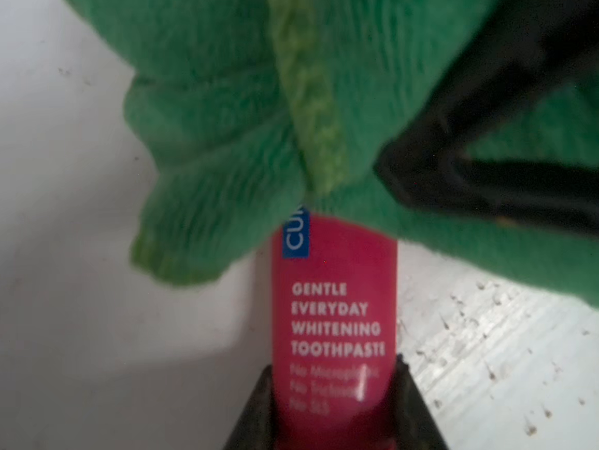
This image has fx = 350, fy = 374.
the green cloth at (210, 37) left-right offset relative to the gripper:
1.9 centimeters left.
